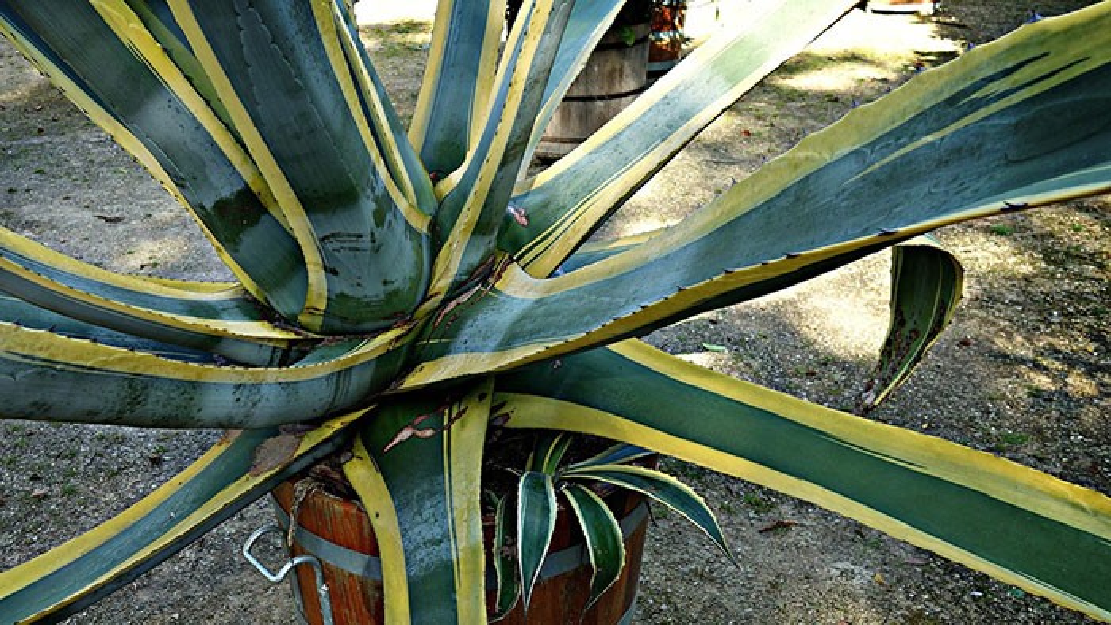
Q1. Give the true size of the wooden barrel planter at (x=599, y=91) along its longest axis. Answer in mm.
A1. 512 millimeters

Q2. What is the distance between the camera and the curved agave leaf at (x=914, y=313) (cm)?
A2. 243 centimeters

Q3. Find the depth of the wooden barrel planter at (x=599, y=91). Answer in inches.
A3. 185 inches

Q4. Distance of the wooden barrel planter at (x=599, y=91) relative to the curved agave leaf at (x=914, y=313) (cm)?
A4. 240 centimeters

